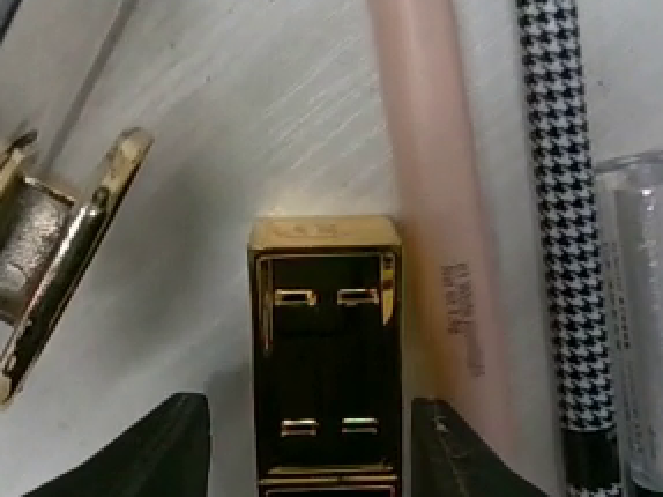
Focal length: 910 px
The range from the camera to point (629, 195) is 14.8 centimeters.
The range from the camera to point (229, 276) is 15.2 centimeters.
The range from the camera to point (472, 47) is 14.6 centimeters.
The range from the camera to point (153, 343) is 15.4 centimeters.
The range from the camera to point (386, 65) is 14.5 centimeters.
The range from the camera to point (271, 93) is 14.6 centimeters.
